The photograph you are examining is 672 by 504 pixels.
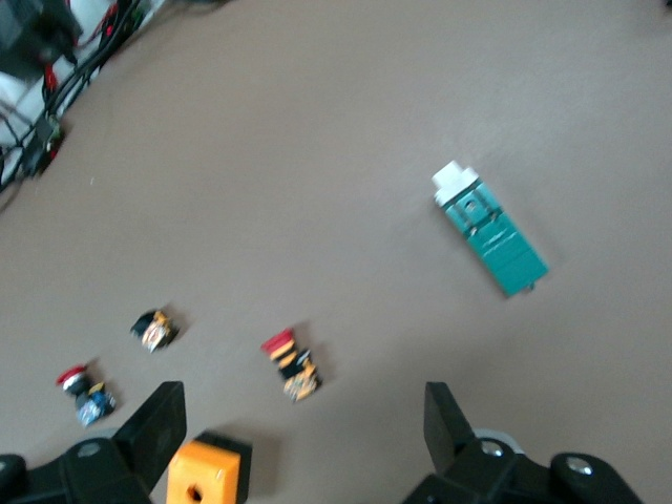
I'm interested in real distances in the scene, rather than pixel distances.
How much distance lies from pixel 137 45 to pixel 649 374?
0.688 metres

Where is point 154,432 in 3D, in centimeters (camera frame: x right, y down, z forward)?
(-5.7, 5.4, 12.4)

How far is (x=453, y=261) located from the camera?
422 millimetres

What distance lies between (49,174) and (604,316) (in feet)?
2.349

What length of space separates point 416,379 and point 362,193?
0.689 feet

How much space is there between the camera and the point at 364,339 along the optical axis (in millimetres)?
454

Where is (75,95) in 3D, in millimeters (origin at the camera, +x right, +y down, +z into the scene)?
(-361, -221, 551)

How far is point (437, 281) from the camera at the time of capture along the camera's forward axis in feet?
1.404

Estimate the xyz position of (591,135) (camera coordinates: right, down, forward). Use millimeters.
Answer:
(238, -114, 380)

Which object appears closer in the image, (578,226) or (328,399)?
(578,226)

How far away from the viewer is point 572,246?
0.389 meters

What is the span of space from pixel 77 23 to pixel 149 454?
0.615 meters

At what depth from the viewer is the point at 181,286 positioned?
521 millimetres

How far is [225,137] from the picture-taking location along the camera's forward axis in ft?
1.618

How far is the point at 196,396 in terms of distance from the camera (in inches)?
20.56

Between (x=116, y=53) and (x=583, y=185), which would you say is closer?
(x=583, y=185)

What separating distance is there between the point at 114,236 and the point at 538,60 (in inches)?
21.51

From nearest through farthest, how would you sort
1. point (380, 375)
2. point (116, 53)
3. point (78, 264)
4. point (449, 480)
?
point (449, 480) < point (380, 375) < point (116, 53) < point (78, 264)

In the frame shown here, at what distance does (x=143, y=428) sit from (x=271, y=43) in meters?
0.462

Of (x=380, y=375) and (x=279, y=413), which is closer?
(x=380, y=375)

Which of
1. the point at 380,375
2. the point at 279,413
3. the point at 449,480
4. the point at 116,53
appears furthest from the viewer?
the point at 116,53

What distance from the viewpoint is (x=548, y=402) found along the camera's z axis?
1.317 ft

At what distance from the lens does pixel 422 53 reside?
422mm
